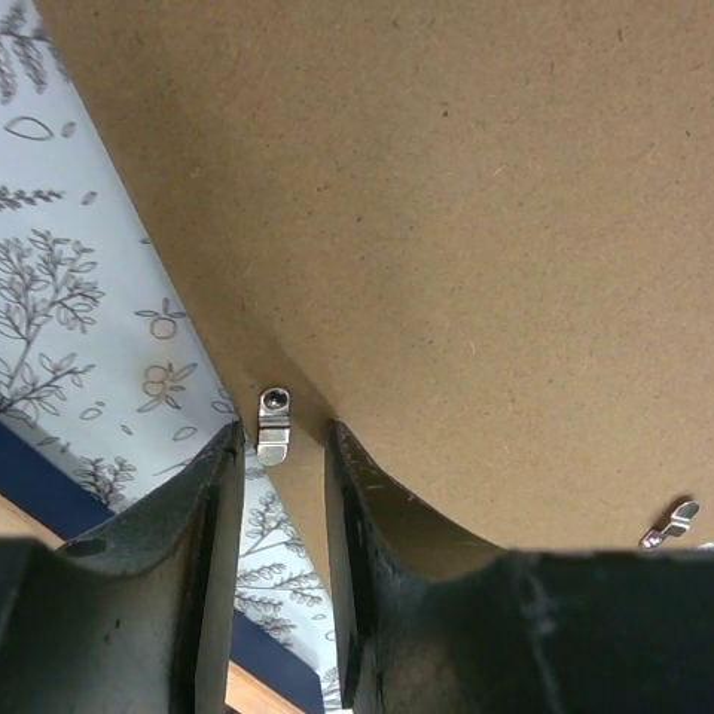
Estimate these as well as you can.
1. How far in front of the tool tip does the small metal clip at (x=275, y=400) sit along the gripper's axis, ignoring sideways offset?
0.5 centimeters
